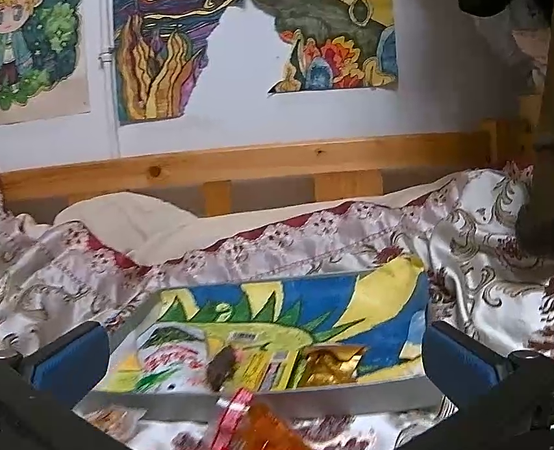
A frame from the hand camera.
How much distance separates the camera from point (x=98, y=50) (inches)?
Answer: 32.9 in.
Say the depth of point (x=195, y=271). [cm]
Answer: 72.5 cm.
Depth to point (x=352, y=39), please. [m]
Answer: 0.832 m.
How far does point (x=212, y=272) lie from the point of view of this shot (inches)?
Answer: 28.3 in.
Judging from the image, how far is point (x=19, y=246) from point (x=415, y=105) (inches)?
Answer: 28.8 in.
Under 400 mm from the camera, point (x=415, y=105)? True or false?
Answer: False.
